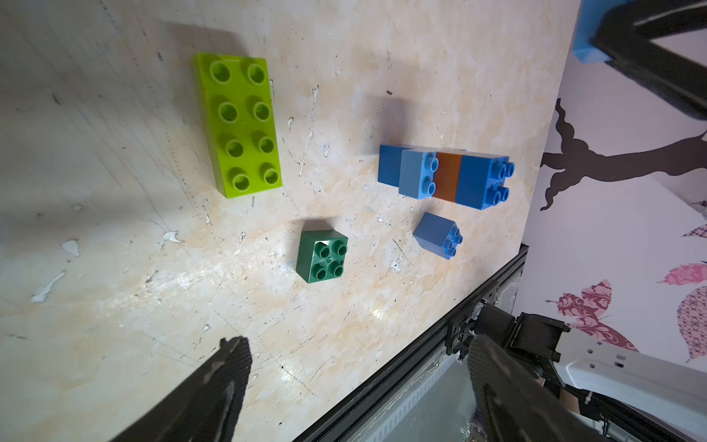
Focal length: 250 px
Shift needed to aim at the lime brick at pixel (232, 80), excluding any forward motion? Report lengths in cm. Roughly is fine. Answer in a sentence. Move 6 cm left and 9 cm up to align with the lime brick at pixel (232, 80).
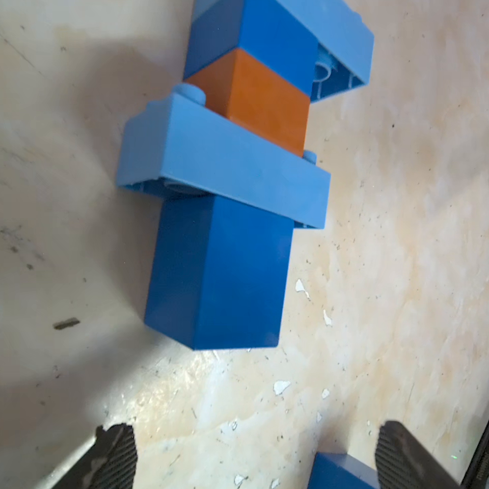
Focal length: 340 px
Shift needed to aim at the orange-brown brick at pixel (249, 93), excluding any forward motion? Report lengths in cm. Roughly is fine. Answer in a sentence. Move 0 cm left and 8 cm up to align with the orange-brown brick at pixel (249, 93).
